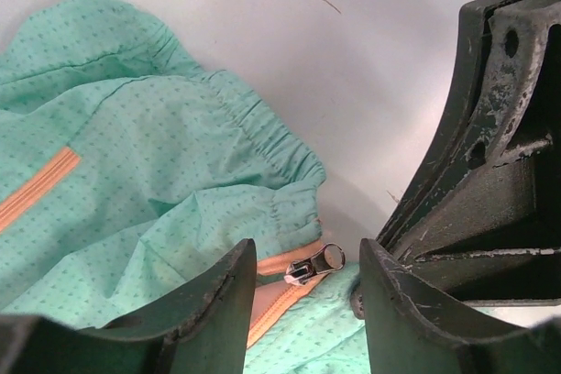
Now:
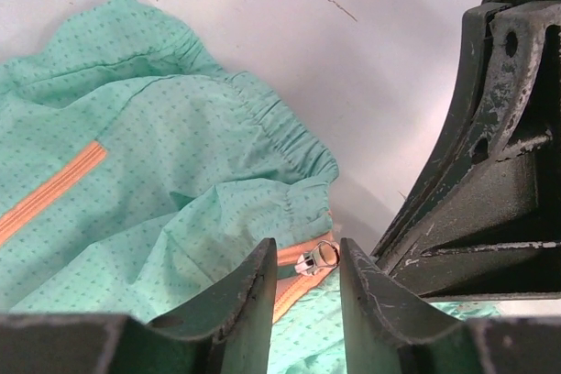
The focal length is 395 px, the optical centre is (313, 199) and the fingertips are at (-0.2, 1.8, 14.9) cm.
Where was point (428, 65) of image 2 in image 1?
[421, 58]
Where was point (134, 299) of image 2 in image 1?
[114, 311]
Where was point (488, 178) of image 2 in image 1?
[484, 183]
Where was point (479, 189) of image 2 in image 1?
[476, 193]
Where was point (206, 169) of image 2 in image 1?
[185, 174]
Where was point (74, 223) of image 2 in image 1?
[49, 232]
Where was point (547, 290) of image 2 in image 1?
[544, 297]
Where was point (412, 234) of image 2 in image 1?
[405, 239]
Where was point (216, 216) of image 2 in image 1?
[196, 225]
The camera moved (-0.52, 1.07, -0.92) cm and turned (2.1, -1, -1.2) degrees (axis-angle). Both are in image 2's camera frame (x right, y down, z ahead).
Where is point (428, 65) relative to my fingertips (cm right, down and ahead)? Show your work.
Match in image 1: (421, 58)
Lens distortion: small
Corrected for the turn = (421, 58) rotated by (-2.1, 1, 1.2) degrees = (430, 76)
Disparity in y = 76 - 65 = 11 px
Pixels from centre = 76 - 199 = -123 px
Depth = (focal length · move down - pixels from centre · move ahead) / disparity = (395 · 1.07 - (-123) · (-0.92)) / 11 = (422.65 - 113.16) / 11 = 309.49 / 11 = 28.1 cm
Right of the camera = (x - centre x) · depth / focal length = (428 - 313) · 28.1 / 395 = 8.2 cm
Down from the camera = (y - centre y) · depth / focal length = (65 - 199) · 28.1 / 395 = -9.5 cm
From the fingertips = (right, down, depth) - fingertips = (8.2, -9.5, 28.1) - (-0.2, 1.8, 14.9) = (8.4, -11.3, 13.2) cm
Would the fingertips close on that exact spot? no
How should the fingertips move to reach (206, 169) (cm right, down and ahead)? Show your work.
Match in image 1: (185, 174)
Lens distortion: small
Corrected for the turn = (185, 174) rotated by (-2.1, 1, 1.2) degrees = (193, 186)
Disparity in y = 186 - 169 = 17 px
Pixels from centre = 186 - 199 = -13 px
Depth = (focal length · move down - pixels from centre · move ahead) / disparity = (395 · 1.07 - (-13) · (-0.92)) / 17 = (422.65 - 11.96) / 17 = 410.69 / 17 = 24.2 cm
Right of the camera = (x - centre x) · depth / focal length = (206 - 313) · 24.2 / 395 = -6.6 cm
Down from the camera = (y - centre y) · depth / focal length = (169 - 199) · 24.2 / 395 = -1.8 cm
From the fingertips = (right, down, depth) - fingertips = (-6.6, -1.8, 24.2) - (-0.2, 1.8, 14.9) = (-6.4, -3.6, 9.3) cm
Would the fingertips close on that exact spot? no
